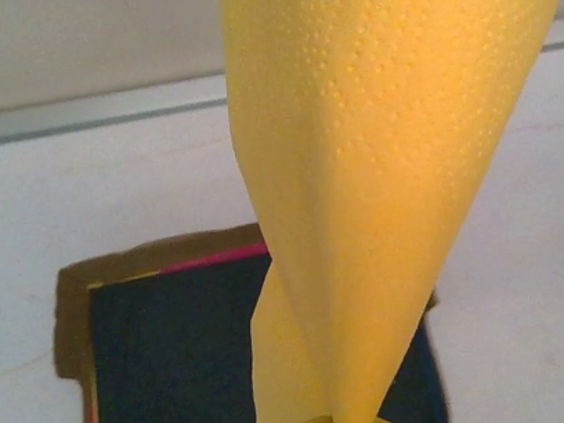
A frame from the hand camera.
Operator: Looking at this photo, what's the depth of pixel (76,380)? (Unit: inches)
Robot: 12.9
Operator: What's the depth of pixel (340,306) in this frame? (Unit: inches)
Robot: 2.9
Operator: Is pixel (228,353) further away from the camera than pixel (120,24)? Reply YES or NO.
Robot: NO.
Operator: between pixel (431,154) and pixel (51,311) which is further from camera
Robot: pixel (51,311)
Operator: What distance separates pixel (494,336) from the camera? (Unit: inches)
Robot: 13.3
